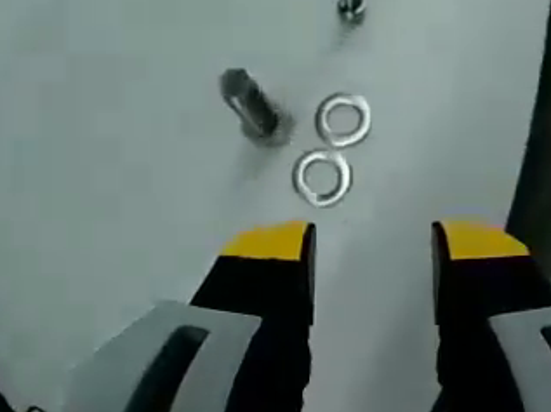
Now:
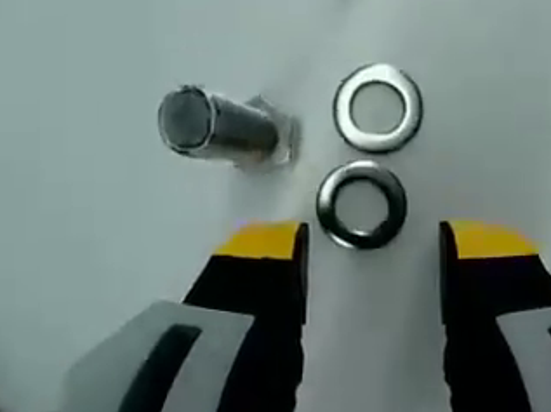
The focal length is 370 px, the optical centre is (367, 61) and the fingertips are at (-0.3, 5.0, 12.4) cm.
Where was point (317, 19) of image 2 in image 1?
[313, 58]
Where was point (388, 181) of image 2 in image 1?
[342, 164]
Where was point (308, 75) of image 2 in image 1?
[302, 90]
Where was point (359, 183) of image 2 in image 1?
[323, 162]
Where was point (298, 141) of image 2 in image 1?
[289, 129]
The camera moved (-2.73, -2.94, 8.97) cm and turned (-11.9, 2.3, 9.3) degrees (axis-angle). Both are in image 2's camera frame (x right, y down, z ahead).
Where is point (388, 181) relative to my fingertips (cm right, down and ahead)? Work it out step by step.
Match in image 1: (342, 164)
Lens distortion: small
Without the rotation = (342, 164) rotated by (11.9, -2.3, -9.3) degrees = (339, 89)
Disparity in y = 89 - 181 = -92 px
Pixels from centre = 89 - 61 = 28 px
Depth = (focal length × move down - pixels from centre × move ahead) / disparity = (370 × (-2.94) - 28 × 8.97) / (-92) = (-1087.8 - 251.16) / (-92) = -1338.96 / (-92) = 14.6 cm
Right of the camera ≈ 0.9 cm
Down from the camera ≈ 5.0 cm
From the fingertips = (right, down, depth) - fingertips = (0.9, 5.0, 14.6) - (-0.3, 5.0, 12.4) = (1.2, 0.0, 2.2) cm
Would the fingertips close on that exact spot? no
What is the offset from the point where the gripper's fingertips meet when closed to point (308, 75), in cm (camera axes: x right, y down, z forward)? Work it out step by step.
Match in image 1: (302, 90)
Lens distortion: small
Without the rotation = (302, 90) rotated by (11.9, -2.3, -9.3) degrees = (286, 25)
Disparity in y = 25 - 75 = -50 px
Pixels from centre = 25 - 61 = -36 px
Depth = (focal length × move down - pixels from centre × move ahead) / disparity = (370 × (-2.94) - (-36) × 8.97) / (-50) = (-1087.8 - (-322.92)) / (-50) = -764.88 / (-50) = 15.3 cm
Right of the camera = (x - centre x) × depth / focal length = (308 - 367) × 15.3 / 370 = -2.4 cm
Down from the camera = (y - centre y) × depth / focal length = (75 - 61) × 15.3 / 370 = 0.6 cm
From the fingertips = (right, down, depth) - fingertips = (-2.4, 0.6, 15.3) - (-0.3, 5.0, 12.4) = (-2.1, -4.4, 2.9) cm
Would the fingertips close on that exact spot? no
